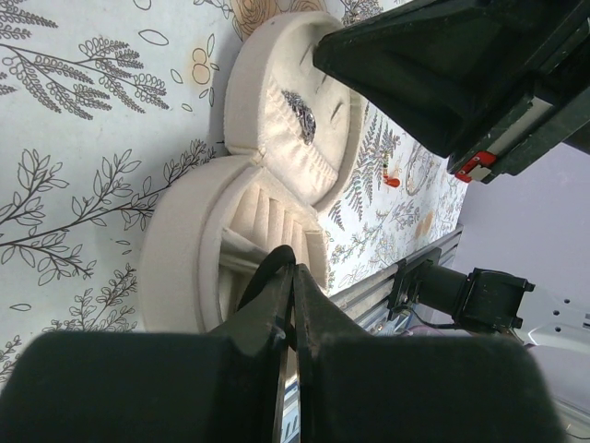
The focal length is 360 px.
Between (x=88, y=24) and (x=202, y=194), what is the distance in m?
0.061

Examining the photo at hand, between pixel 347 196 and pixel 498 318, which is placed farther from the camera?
pixel 498 318

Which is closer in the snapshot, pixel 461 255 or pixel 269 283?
pixel 269 283

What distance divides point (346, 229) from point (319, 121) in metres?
0.120

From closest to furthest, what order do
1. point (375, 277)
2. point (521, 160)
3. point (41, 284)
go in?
point (41, 284) → point (521, 160) → point (375, 277)

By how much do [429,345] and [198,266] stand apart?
0.091 m

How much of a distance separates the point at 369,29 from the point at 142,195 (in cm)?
11.8

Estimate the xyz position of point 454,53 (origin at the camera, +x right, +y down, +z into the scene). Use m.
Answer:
(0.065, -0.071, 0.146)

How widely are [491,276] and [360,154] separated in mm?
302

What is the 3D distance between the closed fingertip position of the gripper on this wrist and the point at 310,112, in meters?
0.089

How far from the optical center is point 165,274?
117 mm

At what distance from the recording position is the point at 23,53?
0.097 metres

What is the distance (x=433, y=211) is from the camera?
1.734 feet

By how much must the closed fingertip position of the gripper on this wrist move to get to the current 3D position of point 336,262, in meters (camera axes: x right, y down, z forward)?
(0.037, 0.012, 0.153)

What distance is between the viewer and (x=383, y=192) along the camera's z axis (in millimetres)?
343

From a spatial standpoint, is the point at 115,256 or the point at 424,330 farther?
the point at 424,330

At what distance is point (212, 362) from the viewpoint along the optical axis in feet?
0.110

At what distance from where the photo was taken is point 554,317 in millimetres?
409

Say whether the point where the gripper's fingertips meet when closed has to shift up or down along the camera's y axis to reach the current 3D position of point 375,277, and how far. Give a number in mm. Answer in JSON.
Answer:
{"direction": "down", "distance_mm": 38}

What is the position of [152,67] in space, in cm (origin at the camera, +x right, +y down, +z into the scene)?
(-5.2, -5.7, 12.7)

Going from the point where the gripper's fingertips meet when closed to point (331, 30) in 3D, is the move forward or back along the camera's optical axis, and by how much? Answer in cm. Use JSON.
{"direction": "forward", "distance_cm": 2.9}

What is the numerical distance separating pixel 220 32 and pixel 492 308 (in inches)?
17.67

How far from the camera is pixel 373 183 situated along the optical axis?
31.7cm

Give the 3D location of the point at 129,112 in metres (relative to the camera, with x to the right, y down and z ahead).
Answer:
(-0.059, -0.040, 0.125)

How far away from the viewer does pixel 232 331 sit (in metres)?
0.079

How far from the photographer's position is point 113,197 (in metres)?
0.129

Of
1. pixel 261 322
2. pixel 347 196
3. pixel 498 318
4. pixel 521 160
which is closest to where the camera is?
pixel 261 322
